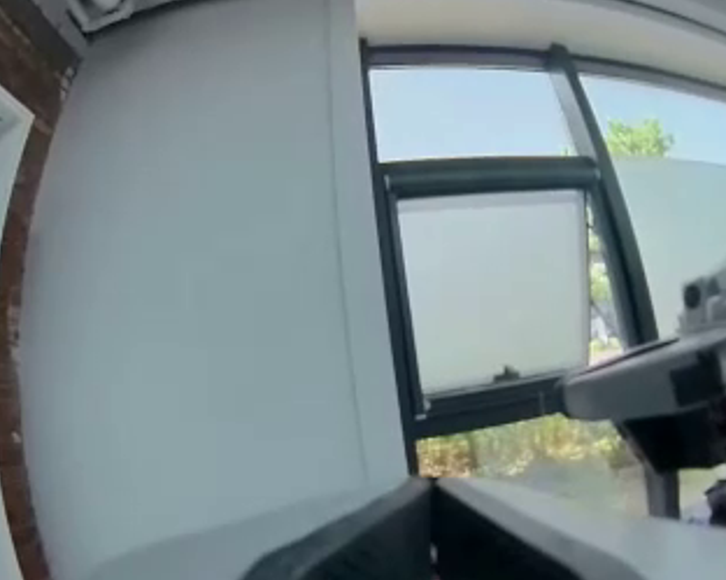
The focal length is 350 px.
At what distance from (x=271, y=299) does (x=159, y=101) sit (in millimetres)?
797

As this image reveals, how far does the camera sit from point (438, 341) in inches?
47.97

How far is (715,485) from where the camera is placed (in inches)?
33.98

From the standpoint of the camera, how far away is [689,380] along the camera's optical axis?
0.126 meters

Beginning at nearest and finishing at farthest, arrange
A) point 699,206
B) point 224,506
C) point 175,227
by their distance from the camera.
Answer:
1. point 224,506
2. point 175,227
3. point 699,206

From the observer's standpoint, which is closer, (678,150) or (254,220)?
(254,220)

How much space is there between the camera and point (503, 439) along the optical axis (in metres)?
1.067

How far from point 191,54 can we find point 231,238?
0.753m

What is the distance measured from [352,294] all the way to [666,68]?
213.4 cm

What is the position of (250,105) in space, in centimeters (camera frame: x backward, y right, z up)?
(-99.7, -34.9, 55.1)

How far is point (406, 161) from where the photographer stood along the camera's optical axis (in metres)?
1.208

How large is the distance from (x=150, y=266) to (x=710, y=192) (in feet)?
7.605

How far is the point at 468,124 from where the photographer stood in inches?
52.53

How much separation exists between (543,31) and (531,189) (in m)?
0.801

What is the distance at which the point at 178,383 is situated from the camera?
81.8cm

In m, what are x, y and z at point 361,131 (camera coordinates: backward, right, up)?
(-0.944, -0.011, 0.442)

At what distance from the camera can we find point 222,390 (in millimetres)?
809

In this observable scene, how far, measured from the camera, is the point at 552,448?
3.443 feet

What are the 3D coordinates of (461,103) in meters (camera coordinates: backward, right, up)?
(-1.357, 0.398, 0.796)

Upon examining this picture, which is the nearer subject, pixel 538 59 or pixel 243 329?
pixel 243 329

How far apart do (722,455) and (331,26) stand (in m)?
1.397

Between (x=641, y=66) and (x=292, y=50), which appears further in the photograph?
(x=641, y=66)

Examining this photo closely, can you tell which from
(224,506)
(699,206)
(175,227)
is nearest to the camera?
(224,506)
